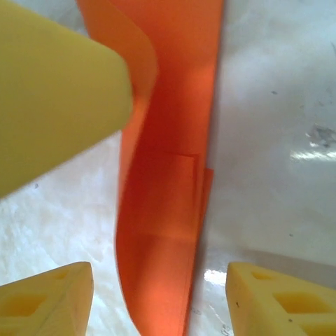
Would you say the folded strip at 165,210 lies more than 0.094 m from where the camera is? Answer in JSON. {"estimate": true}
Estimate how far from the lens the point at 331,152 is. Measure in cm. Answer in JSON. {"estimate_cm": 8.6}
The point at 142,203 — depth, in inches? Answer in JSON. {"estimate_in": 5.0}
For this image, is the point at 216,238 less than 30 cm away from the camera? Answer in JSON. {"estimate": true}
